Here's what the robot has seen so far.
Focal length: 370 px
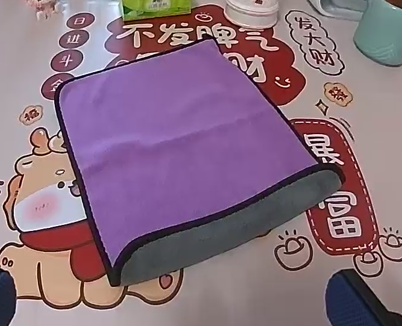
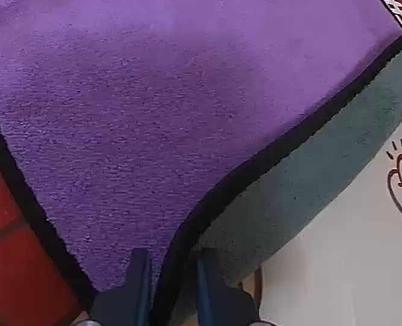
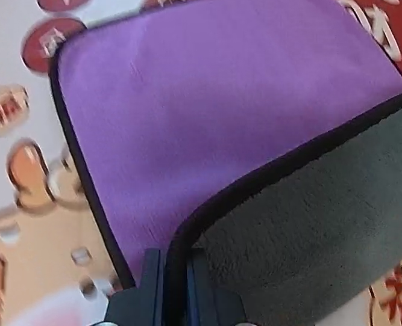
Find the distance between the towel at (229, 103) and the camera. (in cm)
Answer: 26.0 cm
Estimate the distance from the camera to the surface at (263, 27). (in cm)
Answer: 29.8 cm
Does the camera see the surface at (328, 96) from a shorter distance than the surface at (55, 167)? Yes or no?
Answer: no
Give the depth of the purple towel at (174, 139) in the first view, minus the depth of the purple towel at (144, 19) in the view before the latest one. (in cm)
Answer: 30.3 cm
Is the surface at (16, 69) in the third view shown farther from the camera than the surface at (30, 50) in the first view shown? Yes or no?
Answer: no
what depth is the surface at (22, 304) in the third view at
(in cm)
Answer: 19.0 cm
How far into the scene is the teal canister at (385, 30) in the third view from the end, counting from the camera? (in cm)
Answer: 58.6 cm
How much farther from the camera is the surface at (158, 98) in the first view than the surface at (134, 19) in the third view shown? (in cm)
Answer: 23.5 cm
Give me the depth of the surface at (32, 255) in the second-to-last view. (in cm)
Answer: 12.9 cm
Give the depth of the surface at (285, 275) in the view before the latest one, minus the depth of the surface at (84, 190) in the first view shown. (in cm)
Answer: -25.2 cm
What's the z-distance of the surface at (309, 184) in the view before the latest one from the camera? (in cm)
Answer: 15.9 cm
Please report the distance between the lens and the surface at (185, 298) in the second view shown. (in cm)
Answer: 11.9 cm
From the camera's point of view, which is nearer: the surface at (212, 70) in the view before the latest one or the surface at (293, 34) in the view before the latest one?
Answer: the surface at (212, 70) in the view before the latest one
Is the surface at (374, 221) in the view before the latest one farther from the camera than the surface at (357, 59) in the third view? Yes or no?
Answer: no
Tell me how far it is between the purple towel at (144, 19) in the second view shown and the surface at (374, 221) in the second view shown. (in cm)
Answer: 16.3 cm
